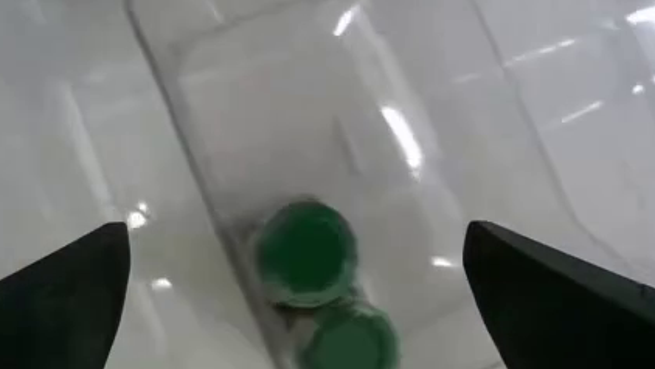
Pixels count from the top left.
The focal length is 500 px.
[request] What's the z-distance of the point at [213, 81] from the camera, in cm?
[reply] About 32.1 cm.
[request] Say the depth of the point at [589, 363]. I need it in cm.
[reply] About 8.0 cm.
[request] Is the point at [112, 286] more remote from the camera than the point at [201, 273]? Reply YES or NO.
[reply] NO.
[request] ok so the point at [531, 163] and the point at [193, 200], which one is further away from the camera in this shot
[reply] The point at [531, 163].
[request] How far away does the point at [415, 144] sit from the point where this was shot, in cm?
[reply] About 35.0 cm.
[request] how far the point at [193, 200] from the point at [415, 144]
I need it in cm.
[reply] About 15.2 cm.
